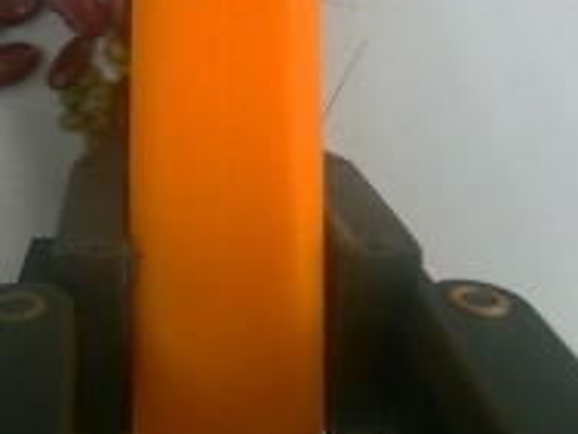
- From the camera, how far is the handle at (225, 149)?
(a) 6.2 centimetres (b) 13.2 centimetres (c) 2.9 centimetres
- a
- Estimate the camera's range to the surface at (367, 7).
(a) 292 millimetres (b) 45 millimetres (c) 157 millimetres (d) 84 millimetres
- c
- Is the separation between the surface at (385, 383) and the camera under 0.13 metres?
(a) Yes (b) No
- a
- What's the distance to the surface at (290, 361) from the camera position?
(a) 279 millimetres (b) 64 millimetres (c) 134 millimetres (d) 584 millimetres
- b
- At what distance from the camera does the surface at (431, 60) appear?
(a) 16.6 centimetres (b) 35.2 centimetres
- a
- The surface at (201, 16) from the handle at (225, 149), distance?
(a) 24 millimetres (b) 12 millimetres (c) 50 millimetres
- b
